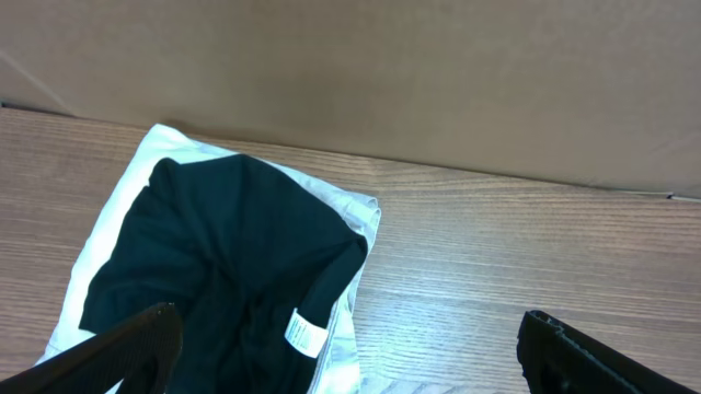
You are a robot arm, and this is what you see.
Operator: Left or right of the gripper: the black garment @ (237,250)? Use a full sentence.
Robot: In the photo, the black garment @ (237,250) is found to the left of the gripper.
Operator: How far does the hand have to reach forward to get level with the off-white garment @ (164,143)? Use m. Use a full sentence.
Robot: The along-axis distance from the fingertips to the off-white garment @ (164,143) works out to 0.293 meters.
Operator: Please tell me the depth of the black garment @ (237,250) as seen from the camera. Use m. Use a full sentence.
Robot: The distance between the lens and the black garment @ (237,250) is 0.308 meters.
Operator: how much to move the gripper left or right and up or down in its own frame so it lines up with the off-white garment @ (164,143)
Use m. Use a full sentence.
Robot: The alignment correction needed for the off-white garment @ (164,143) in the gripper frame is 0.199 meters to the left and 0.042 meters down.
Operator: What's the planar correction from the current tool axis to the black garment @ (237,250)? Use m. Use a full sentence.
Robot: To line the gripper up with the black garment @ (237,250) in its own frame, it should move 0.099 meters to the left and 0.104 meters down.
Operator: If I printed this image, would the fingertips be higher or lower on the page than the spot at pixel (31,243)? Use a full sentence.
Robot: In the image, the fingertips appear lower than the spot at pixel (31,243).
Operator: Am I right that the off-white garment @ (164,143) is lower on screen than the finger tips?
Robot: No.
